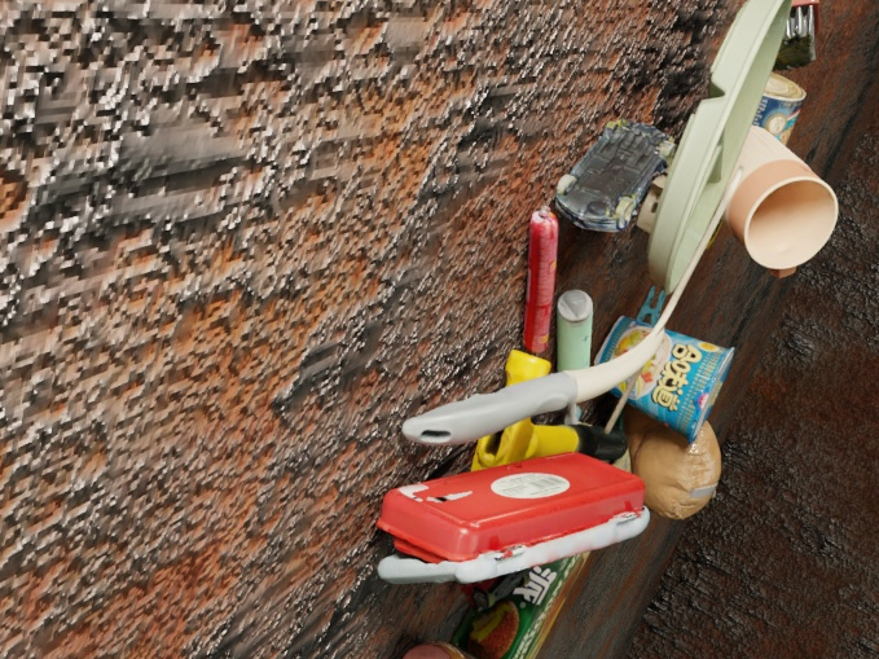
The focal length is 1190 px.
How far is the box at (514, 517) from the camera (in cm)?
75.2
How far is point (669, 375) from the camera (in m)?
1.051
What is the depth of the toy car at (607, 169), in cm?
75.8
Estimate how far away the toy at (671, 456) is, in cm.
123.8
